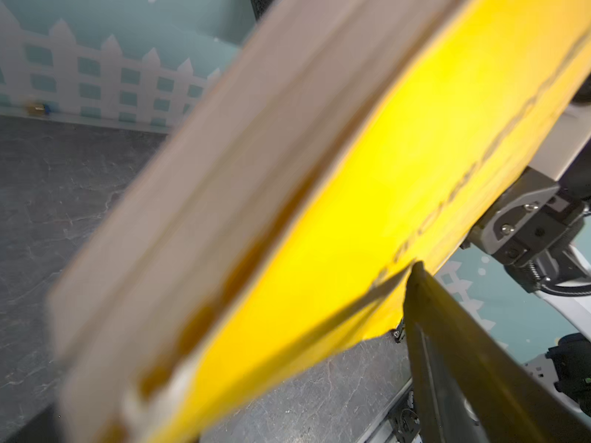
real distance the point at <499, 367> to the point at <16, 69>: 58.8 cm.
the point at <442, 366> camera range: 8.1 cm.
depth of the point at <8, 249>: 37.6 cm.
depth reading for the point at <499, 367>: 6.0 cm.
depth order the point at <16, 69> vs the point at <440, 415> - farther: The point at <16, 69>.
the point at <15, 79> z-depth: 36.4 cm.
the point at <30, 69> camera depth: 36.2 cm.
